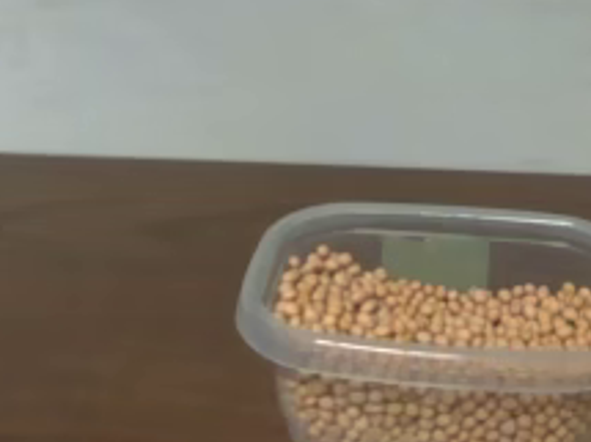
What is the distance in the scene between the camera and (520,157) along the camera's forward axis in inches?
24.09

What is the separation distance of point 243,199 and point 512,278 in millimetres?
238

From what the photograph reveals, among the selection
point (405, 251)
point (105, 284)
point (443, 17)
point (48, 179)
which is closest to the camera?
point (405, 251)

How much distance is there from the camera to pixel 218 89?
2.025 ft

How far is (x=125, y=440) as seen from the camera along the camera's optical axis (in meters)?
0.375

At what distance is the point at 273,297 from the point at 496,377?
0.095 m

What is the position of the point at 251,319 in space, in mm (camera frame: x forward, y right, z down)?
(325, -15, 36)

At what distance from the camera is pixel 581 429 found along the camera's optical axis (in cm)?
31.9

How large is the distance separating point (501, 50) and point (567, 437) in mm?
328

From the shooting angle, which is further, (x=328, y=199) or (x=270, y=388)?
(x=328, y=199)

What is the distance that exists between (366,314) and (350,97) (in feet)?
0.912

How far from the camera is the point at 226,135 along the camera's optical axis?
0.632m

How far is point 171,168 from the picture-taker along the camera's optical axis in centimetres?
62.9

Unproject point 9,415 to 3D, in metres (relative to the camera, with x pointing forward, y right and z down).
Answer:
(0.394, -0.122, 0.085)

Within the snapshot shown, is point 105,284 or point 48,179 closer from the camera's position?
point 105,284

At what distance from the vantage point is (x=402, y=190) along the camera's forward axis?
58.8 centimetres

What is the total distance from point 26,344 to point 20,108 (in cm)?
24.7

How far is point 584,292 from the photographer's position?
37.3 cm

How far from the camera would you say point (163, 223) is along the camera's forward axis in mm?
555

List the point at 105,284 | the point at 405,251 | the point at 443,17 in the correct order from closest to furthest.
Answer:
the point at 405,251 < the point at 105,284 < the point at 443,17

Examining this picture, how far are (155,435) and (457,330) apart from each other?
0.134m

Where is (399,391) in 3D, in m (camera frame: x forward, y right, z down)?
(0.314, 0.038, 0.061)

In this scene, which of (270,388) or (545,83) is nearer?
(270,388)
